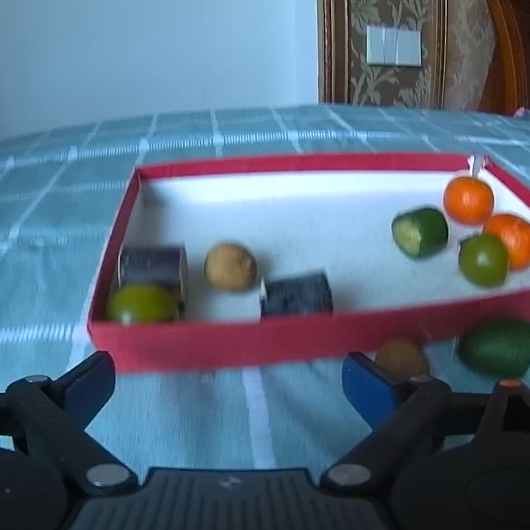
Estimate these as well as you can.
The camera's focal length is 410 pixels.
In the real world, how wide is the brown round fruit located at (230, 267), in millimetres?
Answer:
Around 28 mm across.
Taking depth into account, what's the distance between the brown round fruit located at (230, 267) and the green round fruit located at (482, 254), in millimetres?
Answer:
~152 mm
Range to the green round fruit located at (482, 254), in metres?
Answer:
The camera is 0.216 m from the green round fruit located at (482, 254).
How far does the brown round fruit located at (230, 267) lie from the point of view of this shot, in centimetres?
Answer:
I'd say 21.9 cm.
